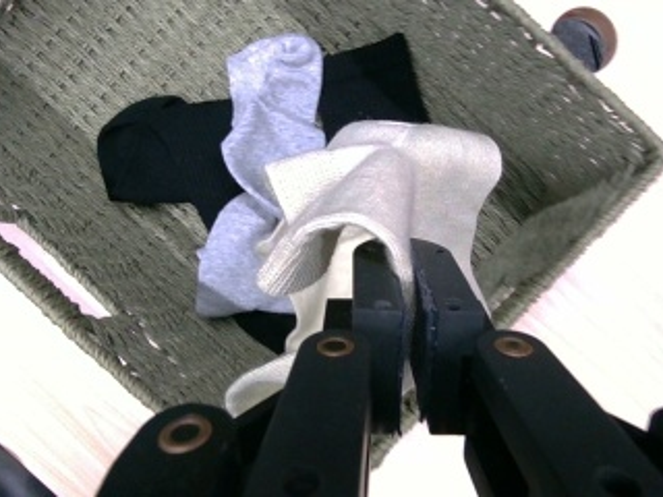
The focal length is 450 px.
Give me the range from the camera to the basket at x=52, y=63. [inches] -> 13 in
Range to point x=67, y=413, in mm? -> 346 mm
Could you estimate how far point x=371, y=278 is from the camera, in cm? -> 9 cm
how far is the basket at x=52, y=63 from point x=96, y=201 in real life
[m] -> 0.11 m
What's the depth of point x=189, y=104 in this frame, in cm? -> 32 cm
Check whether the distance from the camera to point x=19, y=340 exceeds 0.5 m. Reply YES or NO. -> NO
